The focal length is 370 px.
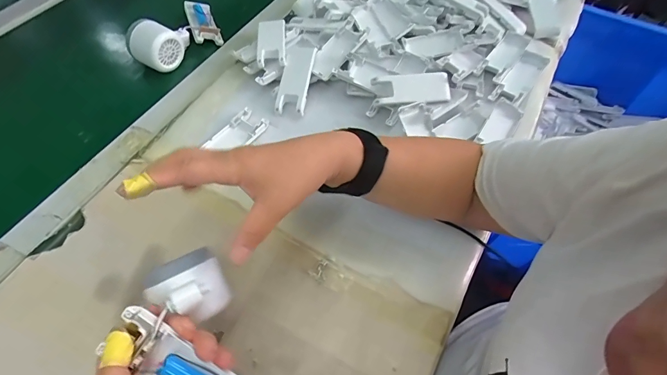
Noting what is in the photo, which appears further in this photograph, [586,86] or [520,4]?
[586,86]

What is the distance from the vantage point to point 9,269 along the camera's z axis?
14.71 inches

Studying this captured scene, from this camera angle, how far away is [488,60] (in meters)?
0.524

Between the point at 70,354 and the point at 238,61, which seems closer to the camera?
the point at 70,354

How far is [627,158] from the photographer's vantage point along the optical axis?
9.30 inches

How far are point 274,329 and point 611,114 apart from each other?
32.34 inches

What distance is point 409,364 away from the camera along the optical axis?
0.350 metres

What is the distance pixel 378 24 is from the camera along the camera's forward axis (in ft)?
1.770

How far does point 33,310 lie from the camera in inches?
13.86

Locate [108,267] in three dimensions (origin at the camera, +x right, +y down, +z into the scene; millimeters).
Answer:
(-230, 82, 381)

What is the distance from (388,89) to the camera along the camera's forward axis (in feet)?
1.602

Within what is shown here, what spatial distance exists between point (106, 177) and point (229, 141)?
14.5 cm

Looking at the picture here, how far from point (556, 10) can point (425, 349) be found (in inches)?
23.50

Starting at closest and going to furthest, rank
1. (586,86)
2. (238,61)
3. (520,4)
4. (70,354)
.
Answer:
(70,354) → (238,61) → (520,4) → (586,86)

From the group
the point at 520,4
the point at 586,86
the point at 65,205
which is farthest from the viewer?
the point at 586,86

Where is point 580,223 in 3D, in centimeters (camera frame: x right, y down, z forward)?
(17.4, 2.5, 26.2)

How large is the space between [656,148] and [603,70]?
616 millimetres

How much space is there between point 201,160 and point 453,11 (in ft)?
1.533

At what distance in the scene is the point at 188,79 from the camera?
22.00 inches

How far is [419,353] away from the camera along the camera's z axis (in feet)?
1.164

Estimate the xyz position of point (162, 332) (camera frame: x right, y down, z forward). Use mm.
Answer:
(-119, 101, 259)

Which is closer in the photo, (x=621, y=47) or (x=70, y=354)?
(x=70, y=354)

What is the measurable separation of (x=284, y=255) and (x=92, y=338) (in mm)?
194
